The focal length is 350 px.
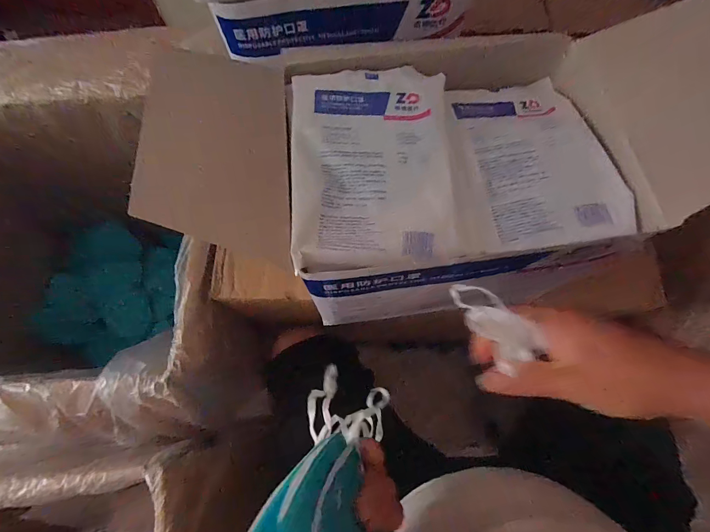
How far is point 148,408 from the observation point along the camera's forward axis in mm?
396

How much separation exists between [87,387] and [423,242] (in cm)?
40.8

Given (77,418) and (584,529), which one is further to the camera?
(77,418)

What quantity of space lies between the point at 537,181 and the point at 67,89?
648 millimetres

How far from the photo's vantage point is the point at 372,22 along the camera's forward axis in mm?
361

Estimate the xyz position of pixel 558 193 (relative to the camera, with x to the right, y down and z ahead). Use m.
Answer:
(0.164, -0.058, 0.280)

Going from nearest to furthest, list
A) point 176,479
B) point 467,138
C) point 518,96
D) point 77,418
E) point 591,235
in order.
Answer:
1. point 591,235
2. point 467,138
3. point 518,96
4. point 176,479
5. point 77,418

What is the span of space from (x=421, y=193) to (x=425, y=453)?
0.383 meters

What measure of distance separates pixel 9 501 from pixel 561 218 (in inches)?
23.68

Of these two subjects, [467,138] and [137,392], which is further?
[137,392]

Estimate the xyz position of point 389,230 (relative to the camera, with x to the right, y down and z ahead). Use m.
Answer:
(0.026, -0.026, 0.255)

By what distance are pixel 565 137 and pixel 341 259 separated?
22.0 cm

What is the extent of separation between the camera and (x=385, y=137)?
0.905ft

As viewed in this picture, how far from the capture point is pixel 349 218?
10.16 inches

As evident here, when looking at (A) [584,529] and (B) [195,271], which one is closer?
(A) [584,529]

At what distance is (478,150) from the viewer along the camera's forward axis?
29.5cm

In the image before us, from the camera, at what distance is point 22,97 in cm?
51.3

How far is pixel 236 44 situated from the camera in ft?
1.185

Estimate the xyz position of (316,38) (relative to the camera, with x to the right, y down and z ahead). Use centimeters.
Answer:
(-4.0, -24.1, 36.8)

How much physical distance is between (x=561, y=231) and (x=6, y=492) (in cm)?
60.0

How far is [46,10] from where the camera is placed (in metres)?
0.771

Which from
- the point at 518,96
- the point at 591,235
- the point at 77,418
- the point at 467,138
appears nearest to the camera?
the point at 591,235

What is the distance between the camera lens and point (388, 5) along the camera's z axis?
350mm
